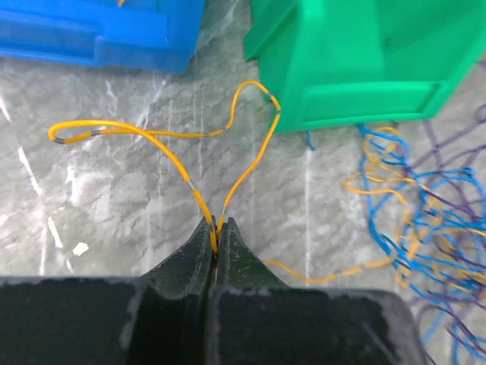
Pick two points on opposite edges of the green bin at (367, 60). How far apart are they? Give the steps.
Physical size ~ 12.3 cm
Edge pixels: (259, 65), (471, 65)
Apparent size = 471 - 259 = 212 px
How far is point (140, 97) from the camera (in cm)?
18.9
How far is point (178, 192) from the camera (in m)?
0.194
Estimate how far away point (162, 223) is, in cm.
19.1
